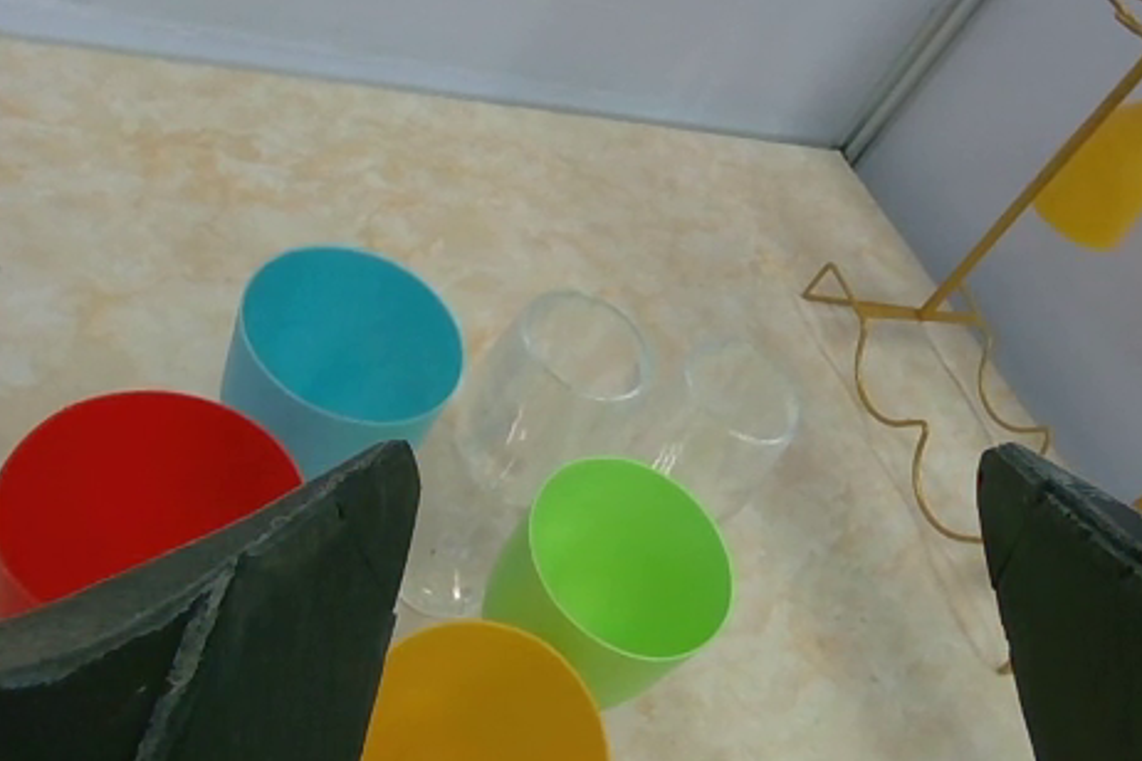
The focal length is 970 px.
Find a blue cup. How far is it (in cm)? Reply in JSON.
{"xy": [347, 354], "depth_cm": 40.6}
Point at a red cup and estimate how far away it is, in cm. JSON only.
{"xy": [132, 475], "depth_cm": 30.8}
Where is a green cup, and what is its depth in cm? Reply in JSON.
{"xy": [611, 569], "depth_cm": 40.5}
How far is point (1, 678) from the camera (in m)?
0.06
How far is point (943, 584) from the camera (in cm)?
67.9
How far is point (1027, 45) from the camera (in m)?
0.96
